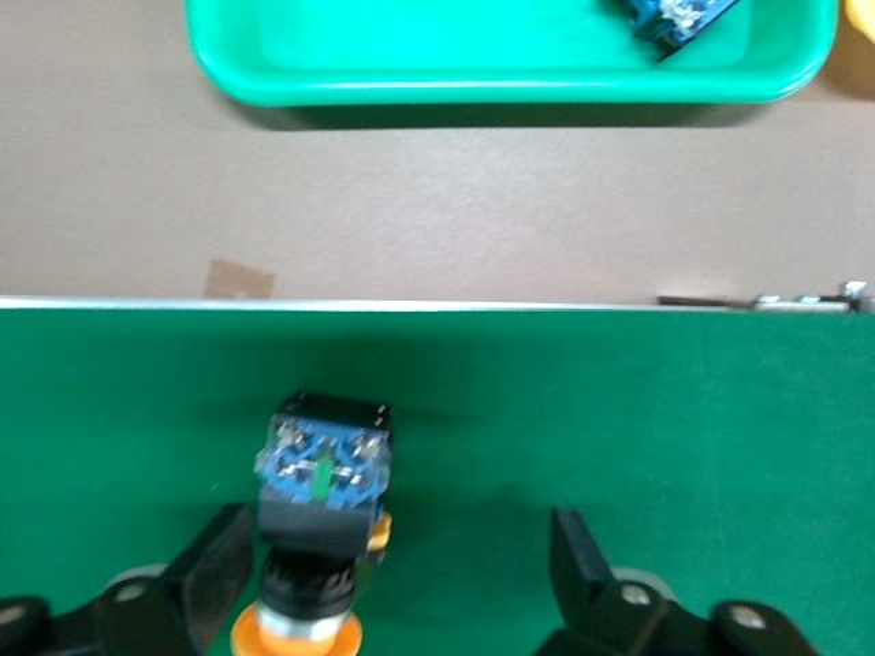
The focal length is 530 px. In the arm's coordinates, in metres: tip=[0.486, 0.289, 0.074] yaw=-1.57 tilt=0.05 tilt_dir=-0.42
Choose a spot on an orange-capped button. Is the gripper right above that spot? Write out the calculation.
Orange-capped button: pixel (321, 499)
Spot straight below the gripper: (407, 508)
Gap right in the image ≈ -0.019 m
Gap up in the image ≈ 0.020 m
Image right, in the arm's axes = (cos(yaw), sin(yaw)) = (cos(-1.57), sin(-1.57)) = (0.001, -1.000)
Image up, in the arm's axes = (-sin(yaw), cos(yaw)) = (1.000, 0.001)
Move = gap right × image right + gap up × image up = -0.019 × (0.001, -1.000) + 0.020 × (1.000, 0.001) = (0.020, 0.019) m
Goal = tip + move = (0.486, 0.289) + (0.020, 0.019) = (0.506, 0.308) m
Distance to move = √(0.020² + 0.019²) = 0.028 m
Lined up (within 0.02 m)? 0.028 ≥ 0.02, so no
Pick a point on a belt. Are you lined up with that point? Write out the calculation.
Belt: pixel (615, 412)
Spot straight below the gripper: (407, 508)
Gap right in the image ≈ 0.069 m
Gap up in the image ≈ 0.032 m
Image right, in the arm's axes = (cos(yaw), sin(yaw)) = (cos(-1.57), sin(-1.57)) = (0.001, -1.000)
Image up, in the arm's axes = (-sin(yaw), cos(yaw)) = (1.000, 0.001)
Move = gap right × image right + gap up × image up = 0.069 × (0.001, -1.000) + 0.032 × (1.000, 0.001) = (0.032, -0.069) m
Goal = tip + move = (0.486, 0.289) + (0.032, -0.069) = (0.518, 0.220) m
Distance to move = √(0.032² + (-0.069)²) = 0.076 m
Lined up (within 0.02 m)? 0.076 ≥ 0.02, so no
